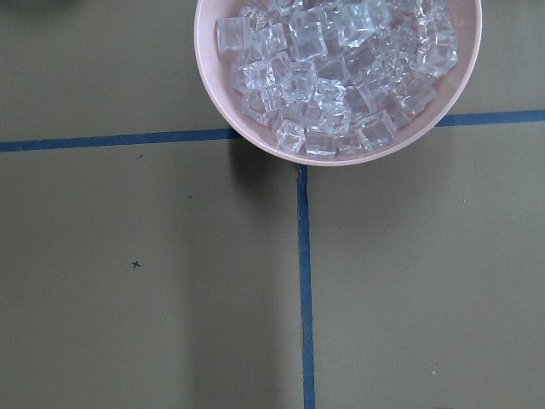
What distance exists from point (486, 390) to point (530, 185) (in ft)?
0.618

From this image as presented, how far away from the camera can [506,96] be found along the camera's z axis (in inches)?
14.07

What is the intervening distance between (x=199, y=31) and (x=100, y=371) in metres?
0.333

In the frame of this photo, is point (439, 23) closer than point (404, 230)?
Yes

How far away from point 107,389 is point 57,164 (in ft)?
0.767

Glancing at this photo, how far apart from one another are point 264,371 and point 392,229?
18.0 cm

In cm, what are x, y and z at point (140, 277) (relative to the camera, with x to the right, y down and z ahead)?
(-13.3, 7.4, 39.1)

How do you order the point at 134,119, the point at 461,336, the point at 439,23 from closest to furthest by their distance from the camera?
the point at 439,23 → the point at 461,336 → the point at 134,119

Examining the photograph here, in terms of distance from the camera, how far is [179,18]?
0.395m

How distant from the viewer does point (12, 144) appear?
1.351 feet

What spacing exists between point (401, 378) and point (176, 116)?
328 millimetres

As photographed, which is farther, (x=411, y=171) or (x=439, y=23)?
(x=411, y=171)

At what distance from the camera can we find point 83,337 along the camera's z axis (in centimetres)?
39.6

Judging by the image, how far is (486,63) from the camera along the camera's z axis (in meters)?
0.360

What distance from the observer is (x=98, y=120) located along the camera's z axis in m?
0.402

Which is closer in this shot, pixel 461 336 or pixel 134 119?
pixel 461 336

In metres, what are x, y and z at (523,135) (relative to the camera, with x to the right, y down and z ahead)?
(0.226, -0.062, 0.355)

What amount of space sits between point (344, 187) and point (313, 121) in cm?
8.3

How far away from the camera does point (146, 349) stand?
388mm

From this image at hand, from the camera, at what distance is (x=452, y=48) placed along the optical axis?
0.294m

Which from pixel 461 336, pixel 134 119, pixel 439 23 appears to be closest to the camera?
pixel 439 23

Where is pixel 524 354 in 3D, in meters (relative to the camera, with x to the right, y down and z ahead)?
(0.224, 0.134, 0.349)

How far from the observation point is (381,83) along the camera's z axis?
310 mm
